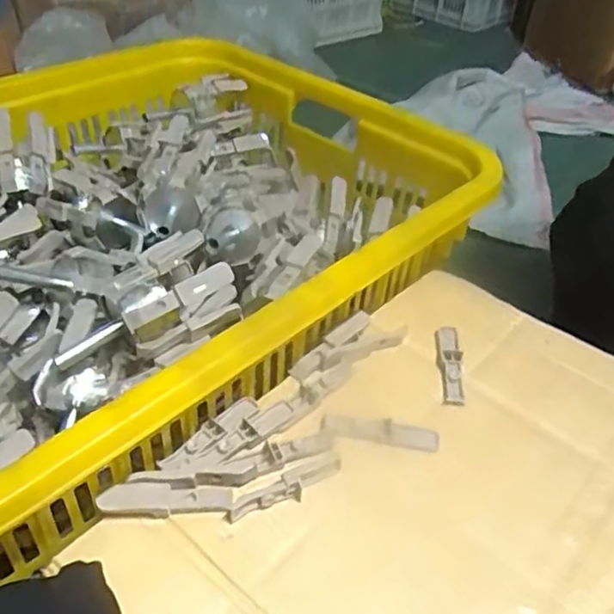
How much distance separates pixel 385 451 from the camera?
526 millimetres

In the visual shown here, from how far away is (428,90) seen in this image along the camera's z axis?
1524 millimetres

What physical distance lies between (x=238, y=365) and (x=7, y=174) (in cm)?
45.8

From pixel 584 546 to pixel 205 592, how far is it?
0.29m

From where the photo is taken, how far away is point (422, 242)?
602mm

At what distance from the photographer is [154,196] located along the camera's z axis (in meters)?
0.69

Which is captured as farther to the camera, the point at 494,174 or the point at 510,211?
the point at 510,211

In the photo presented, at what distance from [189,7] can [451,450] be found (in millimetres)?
1518

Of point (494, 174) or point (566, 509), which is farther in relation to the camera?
point (494, 174)

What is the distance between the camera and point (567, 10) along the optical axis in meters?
1.99

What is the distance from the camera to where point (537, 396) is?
589mm

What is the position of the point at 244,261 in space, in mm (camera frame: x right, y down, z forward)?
(-67, -48, 670)

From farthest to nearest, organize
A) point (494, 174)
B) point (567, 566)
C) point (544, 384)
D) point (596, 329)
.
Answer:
point (596, 329), point (494, 174), point (544, 384), point (567, 566)

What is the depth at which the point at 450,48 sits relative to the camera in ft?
6.96

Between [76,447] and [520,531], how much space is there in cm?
33.5

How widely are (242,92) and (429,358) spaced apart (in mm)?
539

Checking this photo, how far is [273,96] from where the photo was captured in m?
0.92

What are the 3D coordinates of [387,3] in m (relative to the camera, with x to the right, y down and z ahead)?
(0.325, -1.227, 2.533)

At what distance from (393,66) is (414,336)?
1695 millimetres

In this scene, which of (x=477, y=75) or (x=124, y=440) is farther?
(x=477, y=75)

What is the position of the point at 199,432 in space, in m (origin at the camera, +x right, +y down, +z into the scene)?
(-0.089, 0.104, 0.519)

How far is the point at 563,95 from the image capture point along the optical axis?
5.924ft

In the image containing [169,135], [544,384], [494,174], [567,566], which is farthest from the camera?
[169,135]
